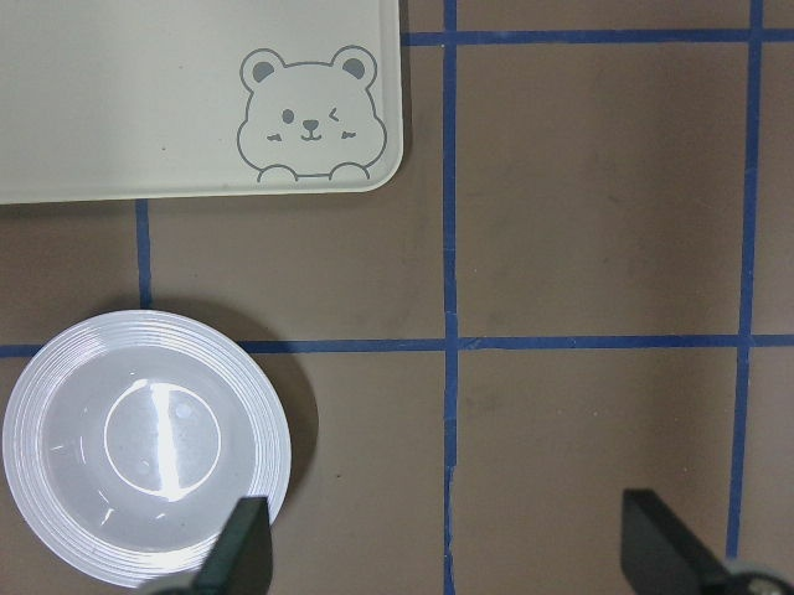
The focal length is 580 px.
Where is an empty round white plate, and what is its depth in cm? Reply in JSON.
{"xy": [147, 446], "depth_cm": 47.0}
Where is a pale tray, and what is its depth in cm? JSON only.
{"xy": [187, 101], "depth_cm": 44.4}
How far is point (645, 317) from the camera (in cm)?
46.2
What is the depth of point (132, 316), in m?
0.435
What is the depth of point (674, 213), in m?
0.454
